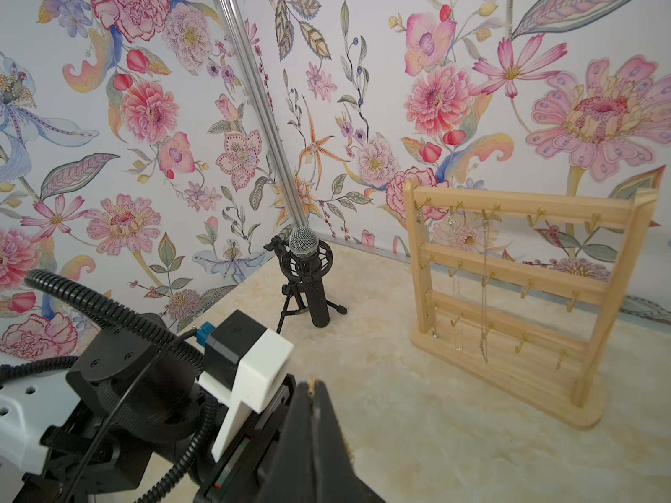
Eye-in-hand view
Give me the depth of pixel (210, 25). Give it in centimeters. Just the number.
67.0
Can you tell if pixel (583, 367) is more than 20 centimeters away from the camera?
Yes
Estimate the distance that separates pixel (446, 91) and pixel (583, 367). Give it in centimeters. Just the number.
41.7
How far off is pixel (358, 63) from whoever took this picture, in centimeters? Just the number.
56.6
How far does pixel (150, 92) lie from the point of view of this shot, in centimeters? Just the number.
60.5
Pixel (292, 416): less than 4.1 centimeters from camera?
No
